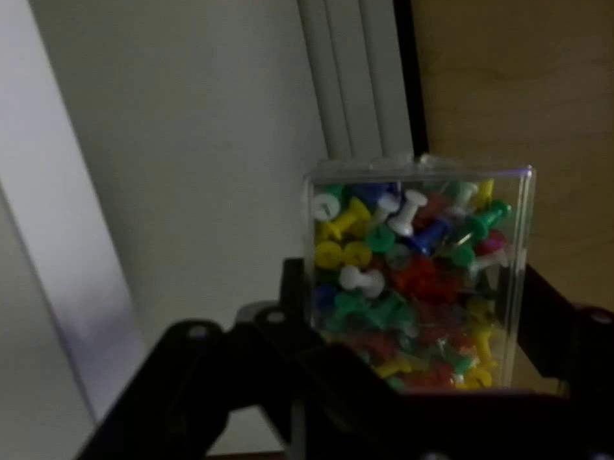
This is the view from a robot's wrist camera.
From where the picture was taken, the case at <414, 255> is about 169 millimetres away.
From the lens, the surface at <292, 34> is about 236 millimetres away.
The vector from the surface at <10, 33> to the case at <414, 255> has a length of 144 millimetres.
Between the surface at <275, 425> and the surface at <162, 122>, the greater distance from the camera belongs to the surface at <162, 122>.
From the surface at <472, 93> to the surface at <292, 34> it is 98 millimetres.
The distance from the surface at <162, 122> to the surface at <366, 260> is 151 millimetres.
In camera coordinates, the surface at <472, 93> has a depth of 248 millimetres.
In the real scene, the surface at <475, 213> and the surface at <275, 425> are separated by 99 millimetres, point to point.
